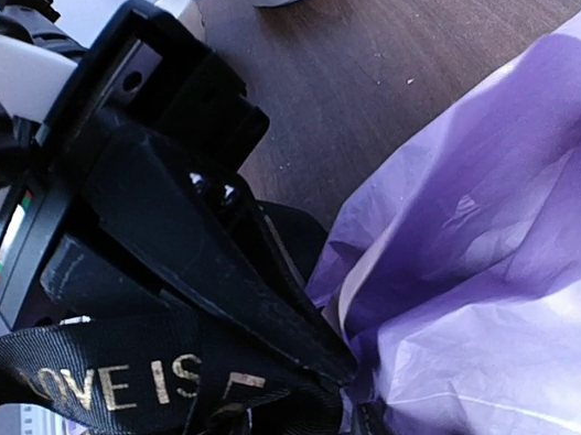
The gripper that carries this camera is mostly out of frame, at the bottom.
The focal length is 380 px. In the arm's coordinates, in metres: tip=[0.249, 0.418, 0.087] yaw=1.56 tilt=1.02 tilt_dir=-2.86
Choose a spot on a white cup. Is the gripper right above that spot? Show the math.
White cup: at (179, 2)
Spot straight below the gripper: (299, 421)
Error right in the picture ≈ -0.129 m
Error up in the picture ≈ 0.357 m
Picture right, in the arm's axes = (cos(yaw), sin(yaw)) = (cos(1.56), sin(1.56)) = (0.011, 1.000)
Picture up, in the arm's axes = (-sin(yaw), cos(yaw)) = (-1.000, 0.011)
Move = error right × picture right + error up × picture up = -0.129 × (0.011, 1.000) + 0.357 × (-1.000, 0.011) = (-0.358, -0.125) m
New position = tip + move = (0.249, 0.418) + (-0.358, -0.125) = (-0.109, 0.293) m
Length of the move = √((-0.358)² + (-0.125)²) = 0.379 m
Lined up (within 0.02 m)? 0.379 ≥ 0.02, so no
